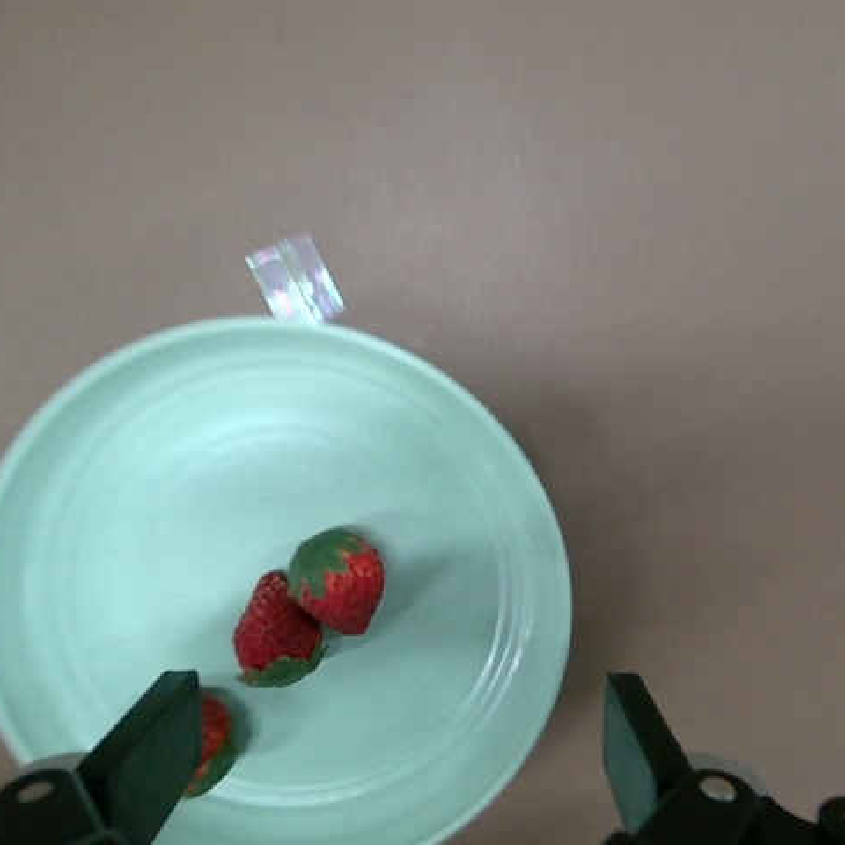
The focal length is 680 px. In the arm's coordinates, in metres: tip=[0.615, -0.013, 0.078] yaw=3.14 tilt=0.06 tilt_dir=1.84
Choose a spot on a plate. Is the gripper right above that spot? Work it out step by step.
Plate: at (169, 479)
Spot straight below the gripper: (415, 570)
Gap right in the picture ≈ -0.085 m
Gap up in the picture ≈ 0.036 m
Picture right, in the arm's axes = (cos(yaw), sin(yaw)) = (cos(3.14), sin(3.14)) = (-1.000, 0.002)
Picture up, in the arm's axes = (-sin(yaw), cos(yaw)) = (-0.002, -1.000)
Move = gap right · picture right + gap up · picture up = -0.085 · (-1.000, 0.002) + 0.036 · (-0.002, -1.000) = (0.085, -0.036) m
Goal = tip + move = (0.615, -0.013) + (0.085, -0.036) = (0.700, -0.049) m
Distance to move = √(0.085² + (-0.036)²) = 0.092 m
Lined up (within 0.02 m)? 0.092 ≥ 0.02, so no
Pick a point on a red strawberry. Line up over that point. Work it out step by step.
Red strawberry: at (333, 567)
Spot straight below the gripper: (415, 570)
Gap right in the picture ≈ -0.027 m
Gap up in the picture ≈ 0.008 m
Picture right, in the arm's axes = (cos(yaw), sin(yaw)) = (cos(3.14), sin(3.14)) = (-1.000, 0.002)
Picture up, in the arm's axes = (-sin(yaw), cos(yaw)) = (-0.002, -1.000)
Move = gap right · picture right + gap up · picture up = -0.027 · (-1.000, 0.002) + 0.008 · (-0.002, -1.000) = (0.027, -0.008) m
Goal = tip + move = (0.615, -0.013) + (0.027, -0.008) = (0.642, -0.021) m
Distance to move = √(0.027² + (-0.008)²) = 0.028 m
Lined up already (within 0.02 m)? 0.028 ≥ 0.02, so no
